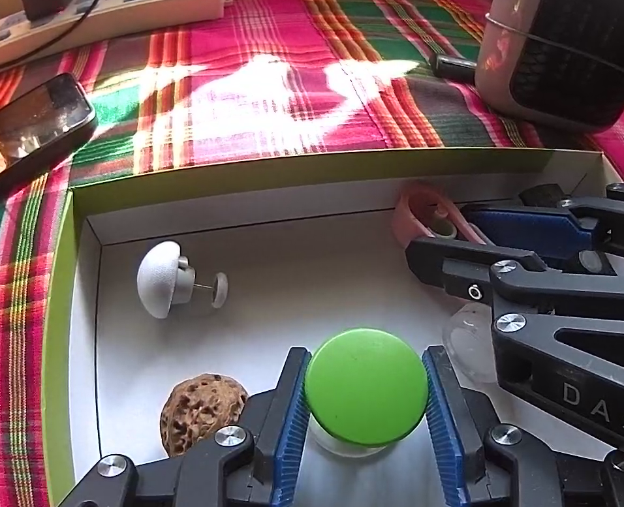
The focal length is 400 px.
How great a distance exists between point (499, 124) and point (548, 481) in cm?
21.6

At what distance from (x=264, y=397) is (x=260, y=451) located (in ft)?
0.074

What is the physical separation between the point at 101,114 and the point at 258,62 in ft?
0.331

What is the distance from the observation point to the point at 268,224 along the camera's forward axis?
16.1 cm

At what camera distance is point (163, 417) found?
101mm

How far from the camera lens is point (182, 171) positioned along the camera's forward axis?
0.131 m

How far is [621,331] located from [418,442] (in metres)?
0.079

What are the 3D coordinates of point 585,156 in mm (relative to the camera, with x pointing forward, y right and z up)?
(162, 134, 49)

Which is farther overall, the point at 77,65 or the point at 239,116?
the point at 77,65

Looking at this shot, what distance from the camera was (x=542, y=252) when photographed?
13.4 cm

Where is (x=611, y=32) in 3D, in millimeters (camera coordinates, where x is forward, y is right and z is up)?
(156, 165, 130)

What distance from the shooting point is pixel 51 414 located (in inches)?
3.37

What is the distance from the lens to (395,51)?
10.31 inches

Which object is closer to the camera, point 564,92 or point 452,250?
point 452,250

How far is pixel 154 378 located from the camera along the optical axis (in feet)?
0.409

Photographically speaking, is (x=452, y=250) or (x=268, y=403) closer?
(x=268, y=403)

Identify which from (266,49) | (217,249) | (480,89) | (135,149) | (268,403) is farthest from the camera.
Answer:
(266,49)

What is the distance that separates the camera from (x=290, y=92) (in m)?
0.216

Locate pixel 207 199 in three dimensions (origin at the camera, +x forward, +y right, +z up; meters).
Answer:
(0.144, -0.038, 0.020)

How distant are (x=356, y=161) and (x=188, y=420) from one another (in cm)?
10.3

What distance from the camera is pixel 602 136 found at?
0.785 feet

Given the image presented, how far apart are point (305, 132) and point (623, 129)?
0.275 meters

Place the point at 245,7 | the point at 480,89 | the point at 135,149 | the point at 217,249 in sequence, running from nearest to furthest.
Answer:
the point at 217,249 → the point at 135,149 → the point at 480,89 → the point at 245,7
